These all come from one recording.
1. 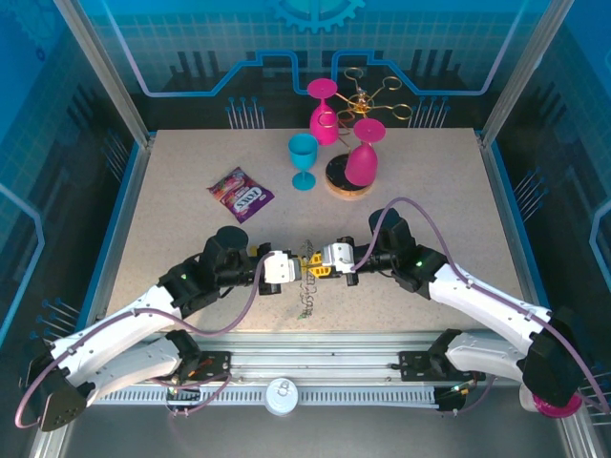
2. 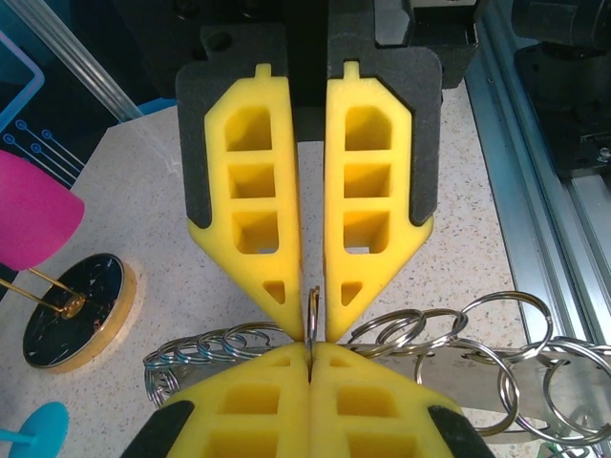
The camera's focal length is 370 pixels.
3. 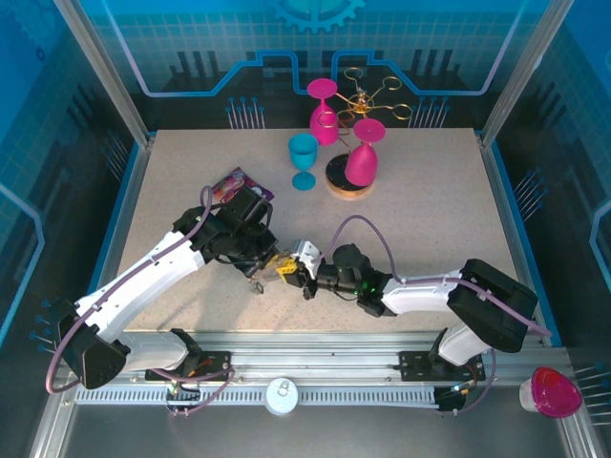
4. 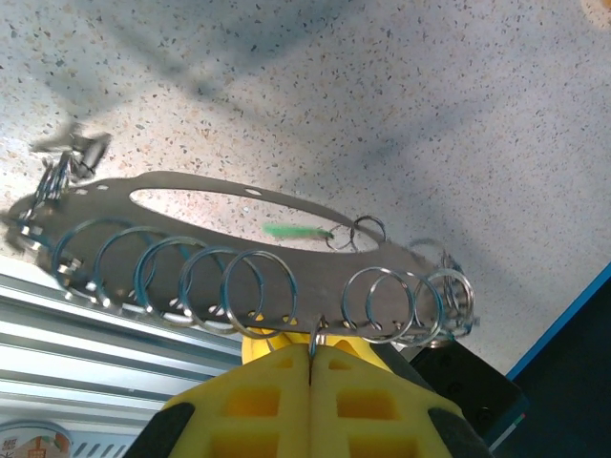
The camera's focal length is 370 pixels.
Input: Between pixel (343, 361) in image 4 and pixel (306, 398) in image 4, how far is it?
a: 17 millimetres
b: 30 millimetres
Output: a
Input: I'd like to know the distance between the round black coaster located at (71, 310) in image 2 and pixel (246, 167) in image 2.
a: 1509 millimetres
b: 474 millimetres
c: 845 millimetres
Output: b
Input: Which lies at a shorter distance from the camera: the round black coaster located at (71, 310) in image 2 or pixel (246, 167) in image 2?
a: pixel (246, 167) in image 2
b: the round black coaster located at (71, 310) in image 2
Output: a
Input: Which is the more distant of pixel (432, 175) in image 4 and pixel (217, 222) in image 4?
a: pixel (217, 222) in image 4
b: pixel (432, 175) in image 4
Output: b
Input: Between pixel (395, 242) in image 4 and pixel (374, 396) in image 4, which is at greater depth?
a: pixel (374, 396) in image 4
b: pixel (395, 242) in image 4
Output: b
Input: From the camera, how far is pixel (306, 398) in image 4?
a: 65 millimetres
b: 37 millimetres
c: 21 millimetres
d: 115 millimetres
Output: a
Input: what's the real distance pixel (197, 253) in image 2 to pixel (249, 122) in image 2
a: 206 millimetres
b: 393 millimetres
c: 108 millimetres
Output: b
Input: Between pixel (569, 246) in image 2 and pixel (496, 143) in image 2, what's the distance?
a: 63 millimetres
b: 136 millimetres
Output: b
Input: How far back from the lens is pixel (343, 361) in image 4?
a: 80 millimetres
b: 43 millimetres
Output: a
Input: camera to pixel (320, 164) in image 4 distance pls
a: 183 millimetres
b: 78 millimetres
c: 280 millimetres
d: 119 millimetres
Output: c
